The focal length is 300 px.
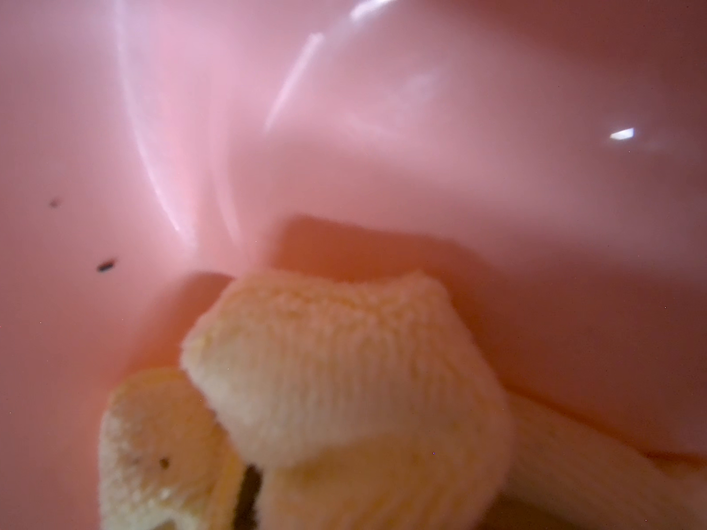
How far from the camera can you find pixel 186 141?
6.2 centimetres

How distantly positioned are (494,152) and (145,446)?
0.320 feet

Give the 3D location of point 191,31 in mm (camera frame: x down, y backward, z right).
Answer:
(-40, -52, -30)

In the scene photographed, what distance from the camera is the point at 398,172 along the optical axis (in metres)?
0.059

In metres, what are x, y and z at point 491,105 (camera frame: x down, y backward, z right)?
(-0.026, -0.054, 0.024)

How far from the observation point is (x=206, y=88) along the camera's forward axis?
0.056m

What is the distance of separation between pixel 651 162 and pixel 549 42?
2.7 centimetres

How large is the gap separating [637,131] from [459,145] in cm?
3.0

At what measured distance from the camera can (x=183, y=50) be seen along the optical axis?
5.3 centimetres

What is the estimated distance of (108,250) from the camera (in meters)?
0.066

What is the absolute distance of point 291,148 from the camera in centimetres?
6.0

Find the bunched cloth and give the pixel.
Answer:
(343, 367)

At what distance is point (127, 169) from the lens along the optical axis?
0.208ft

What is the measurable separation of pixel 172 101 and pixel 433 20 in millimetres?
51

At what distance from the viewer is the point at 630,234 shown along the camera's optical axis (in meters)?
0.062
